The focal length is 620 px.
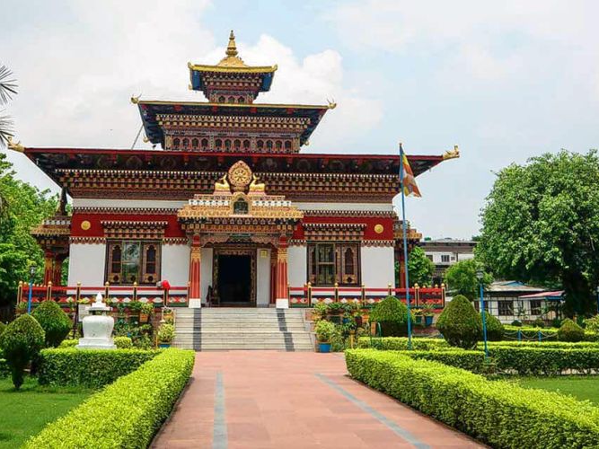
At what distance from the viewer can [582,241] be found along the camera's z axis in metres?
35.0

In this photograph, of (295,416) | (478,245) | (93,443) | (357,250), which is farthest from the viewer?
(478,245)

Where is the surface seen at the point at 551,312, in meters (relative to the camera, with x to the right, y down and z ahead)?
(20.94, 7.26, 51.43)

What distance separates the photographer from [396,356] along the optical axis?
1339 centimetres

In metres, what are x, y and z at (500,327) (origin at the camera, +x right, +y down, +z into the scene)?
(6.61, 3.38, 20.36)

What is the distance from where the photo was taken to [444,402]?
9.34 metres

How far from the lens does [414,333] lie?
24986 mm

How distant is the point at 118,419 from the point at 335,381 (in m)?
8.40

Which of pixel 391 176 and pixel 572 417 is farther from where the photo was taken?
pixel 391 176

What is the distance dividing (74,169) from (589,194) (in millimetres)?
27327

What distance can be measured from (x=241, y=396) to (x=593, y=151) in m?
32.1

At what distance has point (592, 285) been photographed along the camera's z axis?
3739 cm

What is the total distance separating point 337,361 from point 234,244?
38.2ft

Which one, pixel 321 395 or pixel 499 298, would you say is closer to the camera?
pixel 321 395

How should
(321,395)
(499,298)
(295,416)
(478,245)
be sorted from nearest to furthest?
(295,416), (321,395), (478,245), (499,298)

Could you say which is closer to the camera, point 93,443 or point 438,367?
point 93,443

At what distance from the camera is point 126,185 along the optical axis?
29.4m

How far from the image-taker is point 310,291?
26.8 meters

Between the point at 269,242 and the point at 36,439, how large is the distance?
2223 centimetres

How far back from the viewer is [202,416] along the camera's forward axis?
10.0 metres

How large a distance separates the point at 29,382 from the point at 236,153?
1753 cm

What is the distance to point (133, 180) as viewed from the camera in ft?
96.2

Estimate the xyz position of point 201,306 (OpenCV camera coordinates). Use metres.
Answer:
(-4.44, 3.72, 28.19)
